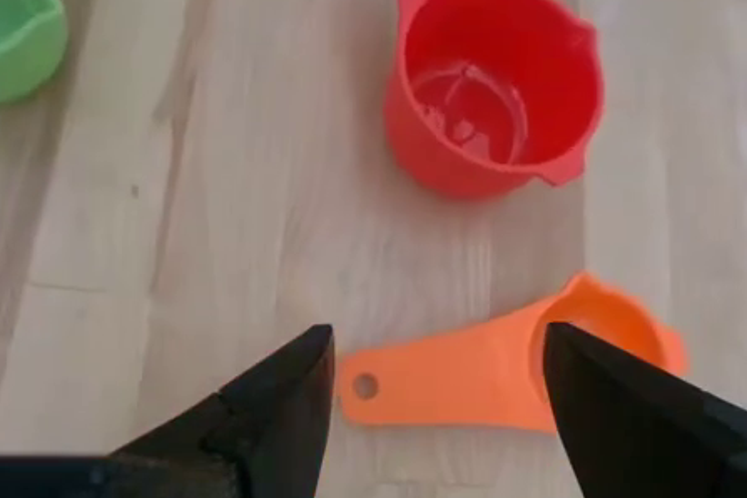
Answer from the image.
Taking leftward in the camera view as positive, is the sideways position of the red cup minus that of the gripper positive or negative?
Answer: Negative.
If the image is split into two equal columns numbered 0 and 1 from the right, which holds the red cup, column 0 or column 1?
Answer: Column 0.
